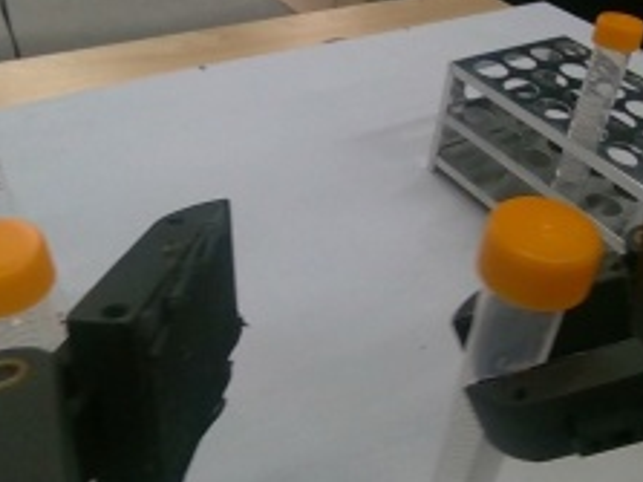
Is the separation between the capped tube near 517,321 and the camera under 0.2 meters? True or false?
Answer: true
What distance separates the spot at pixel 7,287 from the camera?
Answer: Close to 13.4 centimeters.
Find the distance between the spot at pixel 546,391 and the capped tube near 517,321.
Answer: About 1.5 centimeters apart.
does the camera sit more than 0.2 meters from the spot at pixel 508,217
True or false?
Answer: false
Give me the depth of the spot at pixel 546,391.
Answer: That's 11.9 centimeters.
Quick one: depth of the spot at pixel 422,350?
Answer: Estimated at 28.1 centimeters.
